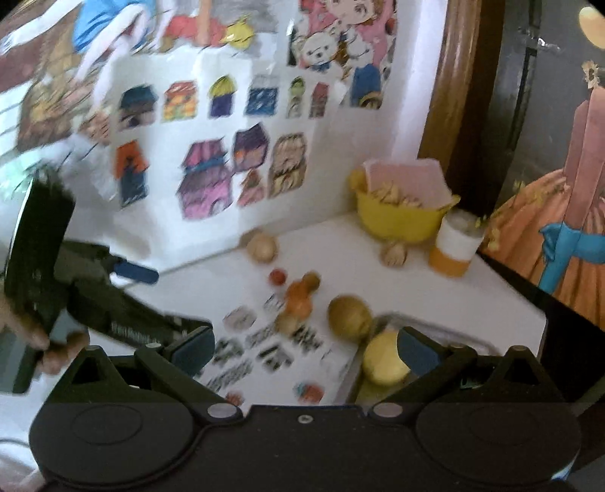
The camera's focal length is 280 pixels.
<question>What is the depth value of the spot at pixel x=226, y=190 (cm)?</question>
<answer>approx. 37.2 cm</answer>
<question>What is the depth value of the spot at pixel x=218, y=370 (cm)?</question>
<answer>approx. 27.9 cm</answer>
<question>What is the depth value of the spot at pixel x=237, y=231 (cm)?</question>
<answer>approx. 42.0 cm</answer>
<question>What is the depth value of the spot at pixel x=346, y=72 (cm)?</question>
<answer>approx. 40.1 cm</answer>
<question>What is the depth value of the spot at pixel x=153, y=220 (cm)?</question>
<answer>approx. 32.6 cm</answer>
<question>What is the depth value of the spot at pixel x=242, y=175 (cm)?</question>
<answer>approx. 37.3 cm</answer>
